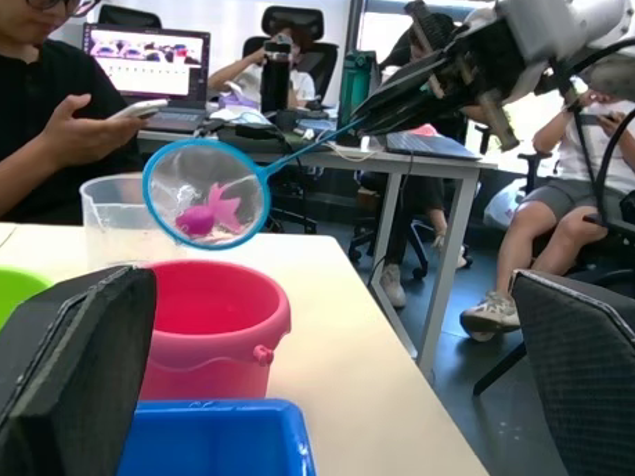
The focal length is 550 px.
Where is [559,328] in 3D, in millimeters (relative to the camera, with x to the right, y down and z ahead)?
(37, 14, 83)

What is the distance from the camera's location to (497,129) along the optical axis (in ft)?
1.186

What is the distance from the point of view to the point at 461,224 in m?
1.369

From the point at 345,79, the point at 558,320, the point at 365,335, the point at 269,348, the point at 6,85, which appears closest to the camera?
the point at 558,320

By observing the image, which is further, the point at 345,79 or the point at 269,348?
the point at 345,79

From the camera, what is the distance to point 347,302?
548 millimetres

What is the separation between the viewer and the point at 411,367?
455 mm

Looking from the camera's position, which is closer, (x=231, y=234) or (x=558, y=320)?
(x=558, y=320)

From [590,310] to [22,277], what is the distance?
351mm

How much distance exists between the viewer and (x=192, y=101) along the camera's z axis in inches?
55.13

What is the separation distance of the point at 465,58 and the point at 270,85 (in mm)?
1132

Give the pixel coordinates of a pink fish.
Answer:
(210, 215)

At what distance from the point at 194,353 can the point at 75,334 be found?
0.222 metres

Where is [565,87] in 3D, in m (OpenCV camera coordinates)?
(0.163, -0.099, 0.359)

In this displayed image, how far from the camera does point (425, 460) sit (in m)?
0.357

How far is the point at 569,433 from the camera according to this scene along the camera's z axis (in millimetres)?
79

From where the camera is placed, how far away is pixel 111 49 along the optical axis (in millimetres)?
1358
